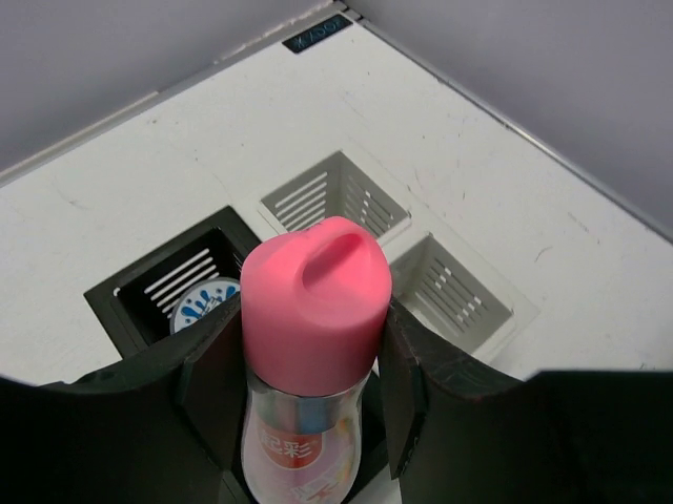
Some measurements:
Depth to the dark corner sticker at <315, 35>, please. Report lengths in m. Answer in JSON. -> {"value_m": 0.573}
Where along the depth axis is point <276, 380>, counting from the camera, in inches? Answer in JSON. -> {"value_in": 4.5}
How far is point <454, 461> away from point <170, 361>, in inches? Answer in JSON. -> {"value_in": 2.2}
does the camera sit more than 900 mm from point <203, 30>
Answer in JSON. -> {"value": false}
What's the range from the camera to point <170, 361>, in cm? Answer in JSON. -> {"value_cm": 8.4}
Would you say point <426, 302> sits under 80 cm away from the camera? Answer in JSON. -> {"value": true}
